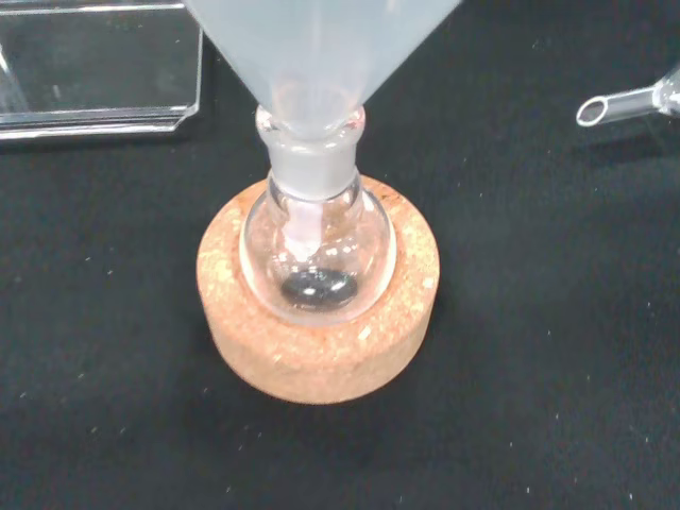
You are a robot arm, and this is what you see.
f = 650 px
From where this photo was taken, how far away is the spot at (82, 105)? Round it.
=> 29 centimetres.
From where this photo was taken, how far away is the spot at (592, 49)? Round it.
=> 32 centimetres.
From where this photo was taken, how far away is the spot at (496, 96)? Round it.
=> 30 centimetres.
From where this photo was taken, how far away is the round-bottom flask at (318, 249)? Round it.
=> 19 centimetres.
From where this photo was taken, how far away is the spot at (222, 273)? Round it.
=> 20 centimetres.
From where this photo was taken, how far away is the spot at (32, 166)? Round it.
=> 27 centimetres.
